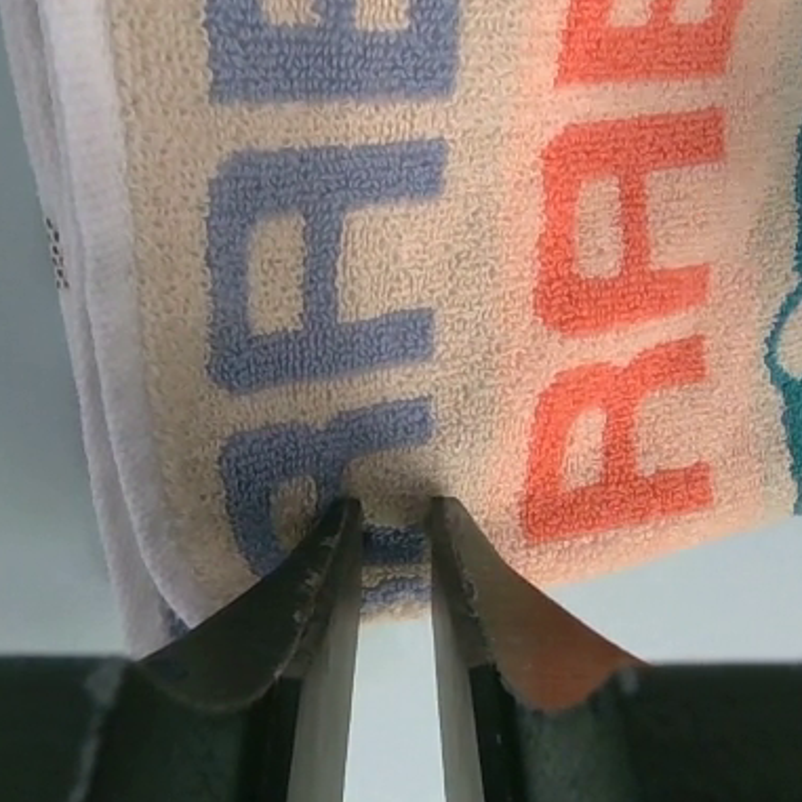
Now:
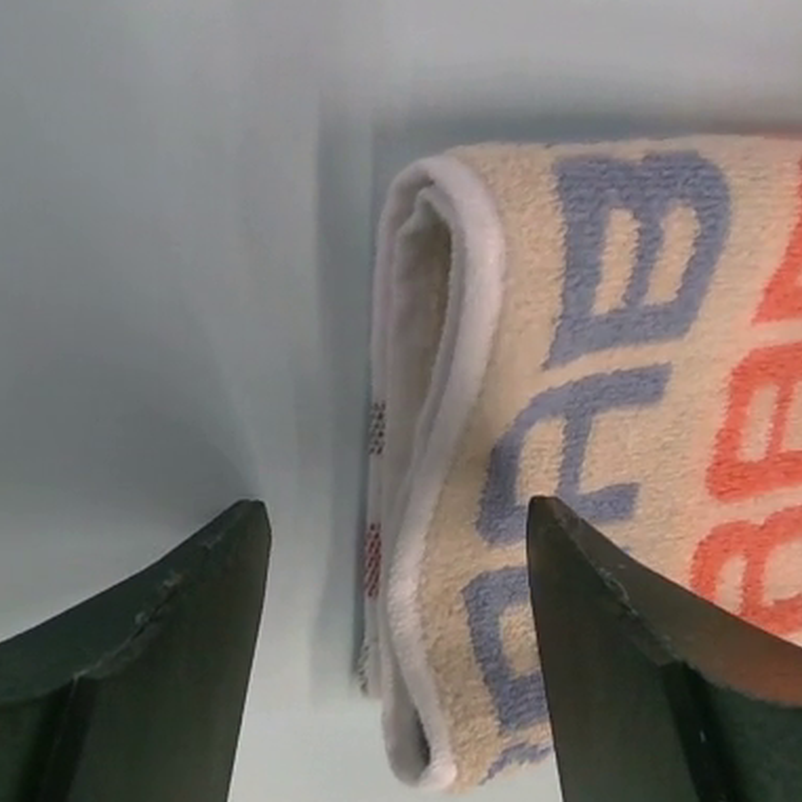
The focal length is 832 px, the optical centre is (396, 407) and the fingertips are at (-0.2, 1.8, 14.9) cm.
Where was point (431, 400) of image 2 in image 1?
[64, 159]
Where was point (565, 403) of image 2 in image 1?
[295, 191]
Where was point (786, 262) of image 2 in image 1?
out of view
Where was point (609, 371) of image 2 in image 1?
[349, 144]
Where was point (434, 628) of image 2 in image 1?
[185, 518]
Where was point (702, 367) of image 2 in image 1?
[491, 145]
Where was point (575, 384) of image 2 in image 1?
[300, 157]
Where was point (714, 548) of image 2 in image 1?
[562, 399]
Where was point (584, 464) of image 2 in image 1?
[338, 280]
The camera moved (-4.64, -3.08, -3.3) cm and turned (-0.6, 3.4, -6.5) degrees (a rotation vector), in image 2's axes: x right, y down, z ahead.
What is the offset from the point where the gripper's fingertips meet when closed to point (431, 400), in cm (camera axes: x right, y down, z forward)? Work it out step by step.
Match in image 1: (64, 159)
Lens distortion: small
Corrected for the turn = (64, 159) rotated by (0.6, -3.4, 6.5) degrees = (36, 103)
Parallax in x = 36 - 431 = -395 px
Pixels from centre = 36 - 396 = -360 px
Depth = (focal length × move right - pixels from centre × move ahead) / parallax = (832 × (-4.64) - (-360) × (-3.3)) / (-395) = (-3860.48 - 1188) / (-395) = -5048.48 / (-395) = 12.8 cm
Right of the camera = (x - centre x) × depth / focal length = (431 - 396) × 12.8 / 832 = 0.5 cm
Down from the camera = (y - centre y) × depth / focal length = (400 - 407) × 12.8 / 832 = -0.1 cm
From the fingertips = (right, down, depth) - fingertips = (0.5, -0.1, 12.8) - (-0.2, 1.8, 14.9) = (0.7, -1.9, -2.1) cm
Is that point where the fingertips would close? no
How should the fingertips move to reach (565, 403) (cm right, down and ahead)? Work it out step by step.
Match in image 1: (295, 191)
Lens distortion: small
Corrected for the turn = (295, 191) rotated by (0.6, -3.4, 6.5) degrees = (270, 167)
Parallax in x = 270 - 565 = -295 px
Pixels from centre = 270 - 396 = -126 px
Depth = (focal length × move right - pixels from centre × move ahead) / parallax = (832 × (-4.64) - (-126) × (-3.3)) / (-295) = (-3860.48 - 415.8) / (-295) = -4276.28 / (-295) = 14.5 cm
Right of the camera = (x - centre x) × depth / focal length = (565 - 396) × 14.5 / 832 = 2.9 cm
Down from the camera = (y - centre y) × depth / focal length = (403 - 407) × 14.5 / 832 = -0.1 cm
From the fingertips = (right, down, depth) - fingertips = (2.9, -0.1, 14.5) - (-0.2, 1.8, 14.9) = (3.1, -1.9, -0.4) cm
Is that point where the fingertips would close? maybe
